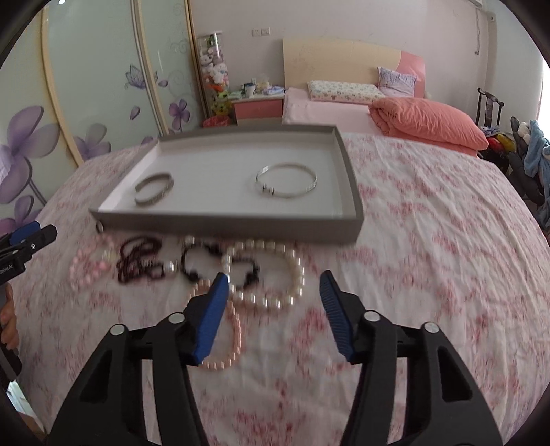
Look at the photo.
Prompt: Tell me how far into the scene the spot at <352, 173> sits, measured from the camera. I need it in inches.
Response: Estimated at 8.1 inches.

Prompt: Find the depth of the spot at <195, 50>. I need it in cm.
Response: It's roughly 149.0 centimeters from the lens.

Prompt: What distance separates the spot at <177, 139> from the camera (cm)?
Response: I'd estimate 34.1 centimeters.

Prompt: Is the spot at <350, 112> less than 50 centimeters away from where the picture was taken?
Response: Nope.

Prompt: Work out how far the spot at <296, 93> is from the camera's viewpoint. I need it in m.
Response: Estimated at 1.625 meters.

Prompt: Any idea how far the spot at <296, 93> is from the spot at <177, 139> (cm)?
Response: Straight line: 166.8 centimeters.

